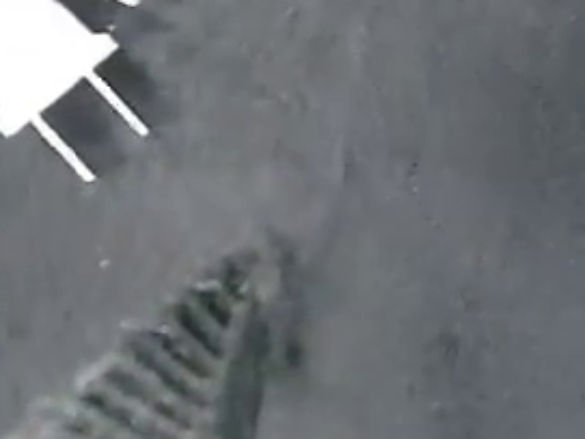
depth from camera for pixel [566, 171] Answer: 173 millimeters
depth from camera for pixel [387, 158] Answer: 177 millimeters
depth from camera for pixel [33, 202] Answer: 187 millimeters
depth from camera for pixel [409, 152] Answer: 176 millimeters
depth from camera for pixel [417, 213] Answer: 178 millimeters
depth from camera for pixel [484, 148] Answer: 174 millimeters
